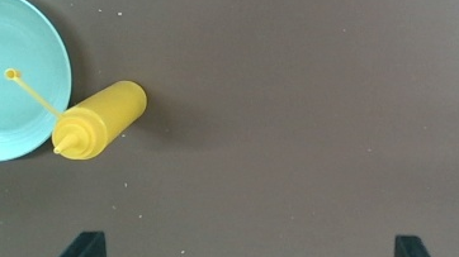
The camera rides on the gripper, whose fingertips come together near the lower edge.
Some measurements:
> how much further forward from the gripper tips to the yellow mustard bottle at pixel <88, 125>
10.1in
> Would the gripper have to move left or right to meet the yellow mustard bottle at pixel <88, 125>?
left
